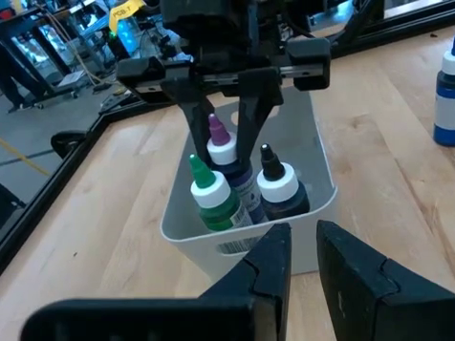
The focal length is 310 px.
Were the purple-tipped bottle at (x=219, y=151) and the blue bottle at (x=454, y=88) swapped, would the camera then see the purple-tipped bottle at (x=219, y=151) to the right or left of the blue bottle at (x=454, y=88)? right
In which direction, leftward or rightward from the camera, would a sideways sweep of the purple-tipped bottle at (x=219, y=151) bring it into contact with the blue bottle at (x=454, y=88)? rightward
